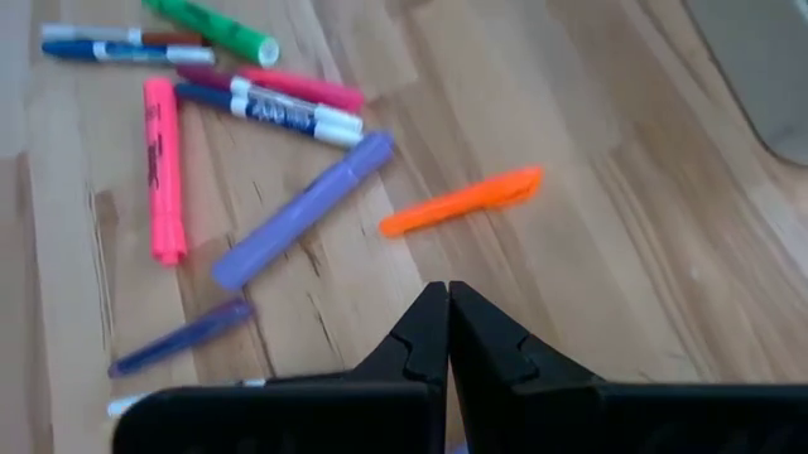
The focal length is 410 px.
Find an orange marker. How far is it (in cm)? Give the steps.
Pixel: (506, 189)
Opposite edges: (381, 222), (540, 179)
Span in pixels = √((540 - 381)² + (222 - 179)²) = 165 px
Real span ≈ 8.6 cm
Distance from the camera = focal length · real span / span in pixels = 410 · 8.6 / 165 = 21.4 cm
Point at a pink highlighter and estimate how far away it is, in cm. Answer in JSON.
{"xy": [169, 247], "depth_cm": 22.6}
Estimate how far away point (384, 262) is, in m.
0.218
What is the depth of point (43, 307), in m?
0.245
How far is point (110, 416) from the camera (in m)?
0.219
